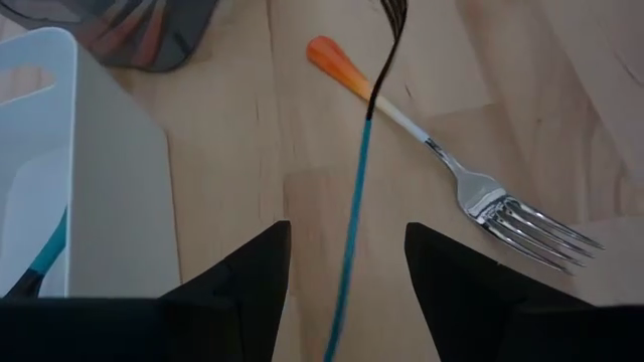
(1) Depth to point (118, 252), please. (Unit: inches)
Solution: Its depth is about 5.5 in.
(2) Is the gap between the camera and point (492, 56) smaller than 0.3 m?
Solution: Yes
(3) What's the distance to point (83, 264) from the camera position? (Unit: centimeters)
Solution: Its depth is about 11.9 cm.
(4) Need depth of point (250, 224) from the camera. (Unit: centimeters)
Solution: 19.5 cm.
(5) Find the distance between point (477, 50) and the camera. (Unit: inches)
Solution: Point (477, 50) sits about 8.3 in away.
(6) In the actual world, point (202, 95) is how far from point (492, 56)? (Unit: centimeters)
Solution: It's about 19.8 cm.
